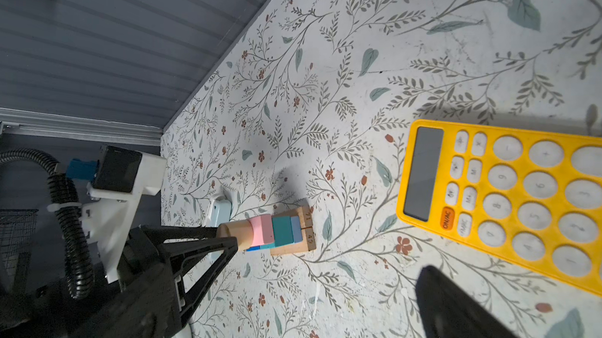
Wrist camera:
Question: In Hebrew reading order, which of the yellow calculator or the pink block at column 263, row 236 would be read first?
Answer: the yellow calculator

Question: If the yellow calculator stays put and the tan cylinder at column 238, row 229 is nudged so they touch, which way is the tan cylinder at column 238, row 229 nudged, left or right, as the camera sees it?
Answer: right

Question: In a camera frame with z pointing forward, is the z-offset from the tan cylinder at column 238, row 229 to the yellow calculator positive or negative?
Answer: negative

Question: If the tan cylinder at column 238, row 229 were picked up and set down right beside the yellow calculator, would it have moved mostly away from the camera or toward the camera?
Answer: toward the camera

